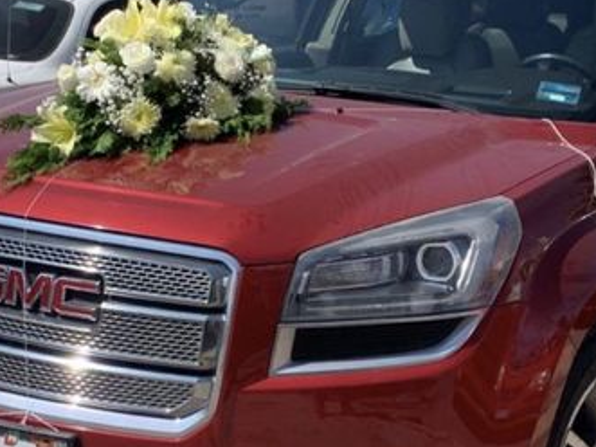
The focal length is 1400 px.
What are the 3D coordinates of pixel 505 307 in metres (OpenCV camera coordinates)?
(0.47, 0.19, 3.17)

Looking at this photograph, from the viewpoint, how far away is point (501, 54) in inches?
172

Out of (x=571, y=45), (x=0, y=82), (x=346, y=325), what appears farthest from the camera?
(x=0, y=82)

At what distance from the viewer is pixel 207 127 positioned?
11.8 ft

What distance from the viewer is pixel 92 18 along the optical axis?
8706 millimetres

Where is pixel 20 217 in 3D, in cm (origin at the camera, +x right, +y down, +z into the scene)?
(-64, -1, 325)

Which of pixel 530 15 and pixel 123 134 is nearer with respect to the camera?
pixel 123 134

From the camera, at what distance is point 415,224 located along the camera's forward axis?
3210 mm

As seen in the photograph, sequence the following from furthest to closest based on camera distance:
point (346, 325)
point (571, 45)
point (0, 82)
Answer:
point (0, 82) → point (571, 45) → point (346, 325)

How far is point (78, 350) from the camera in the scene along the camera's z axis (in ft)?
10.4

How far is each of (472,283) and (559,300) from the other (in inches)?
11.5

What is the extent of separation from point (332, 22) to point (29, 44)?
13.5 ft

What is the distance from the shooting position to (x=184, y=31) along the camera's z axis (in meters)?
3.80

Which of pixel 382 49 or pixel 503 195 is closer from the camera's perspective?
pixel 503 195

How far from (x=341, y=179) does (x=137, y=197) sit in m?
0.48

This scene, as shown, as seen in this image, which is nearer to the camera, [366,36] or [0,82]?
[366,36]

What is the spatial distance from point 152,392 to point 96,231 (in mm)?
379

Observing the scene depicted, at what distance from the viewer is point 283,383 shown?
3045 millimetres

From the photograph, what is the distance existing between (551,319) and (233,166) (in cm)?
84

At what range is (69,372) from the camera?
318 centimetres

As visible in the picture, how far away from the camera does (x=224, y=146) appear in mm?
3556

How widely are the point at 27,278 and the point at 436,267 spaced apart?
93 centimetres

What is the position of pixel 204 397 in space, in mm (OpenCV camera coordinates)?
(-205, 380, 3065)
